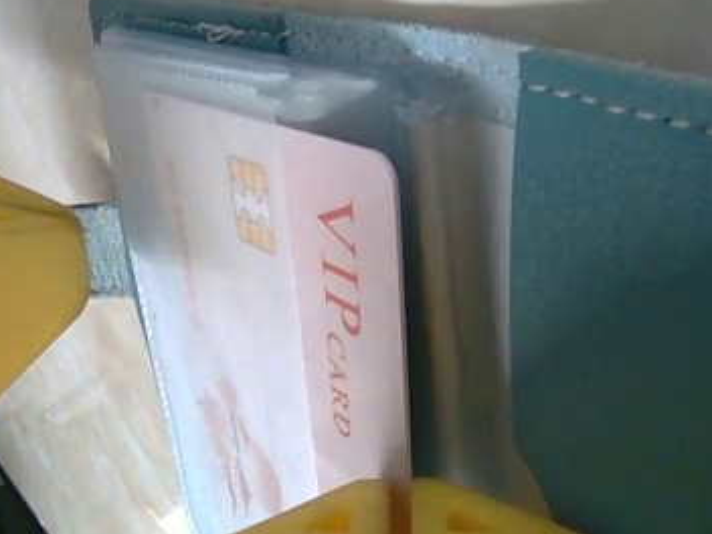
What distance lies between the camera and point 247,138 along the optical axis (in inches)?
3.79

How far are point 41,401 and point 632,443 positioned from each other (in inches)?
10.24

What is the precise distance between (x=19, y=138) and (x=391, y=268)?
0.531 feet

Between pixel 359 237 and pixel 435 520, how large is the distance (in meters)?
0.030

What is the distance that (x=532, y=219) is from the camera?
0.074 metres

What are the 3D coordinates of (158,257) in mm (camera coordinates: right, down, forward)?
(-33, -2, 136)

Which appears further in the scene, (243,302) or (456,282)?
(243,302)

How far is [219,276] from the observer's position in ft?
0.384

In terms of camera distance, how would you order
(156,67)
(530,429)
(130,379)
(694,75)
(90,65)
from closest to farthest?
1. (694,75)
2. (530,429)
3. (156,67)
4. (90,65)
5. (130,379)

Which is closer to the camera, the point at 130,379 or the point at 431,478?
the point at 431,478

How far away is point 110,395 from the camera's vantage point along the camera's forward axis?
0.220 metres

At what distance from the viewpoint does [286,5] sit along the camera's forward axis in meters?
0.103

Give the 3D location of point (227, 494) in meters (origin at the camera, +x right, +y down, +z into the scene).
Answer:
(-0.023, 0.040, 0.145)

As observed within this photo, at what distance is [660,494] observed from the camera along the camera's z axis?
7.0cm

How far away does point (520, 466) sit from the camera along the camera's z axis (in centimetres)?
9.0

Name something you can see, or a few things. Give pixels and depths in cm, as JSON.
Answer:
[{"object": "VIP card", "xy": [288, 312], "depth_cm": 10.3}]

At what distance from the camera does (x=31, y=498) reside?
0.371 m
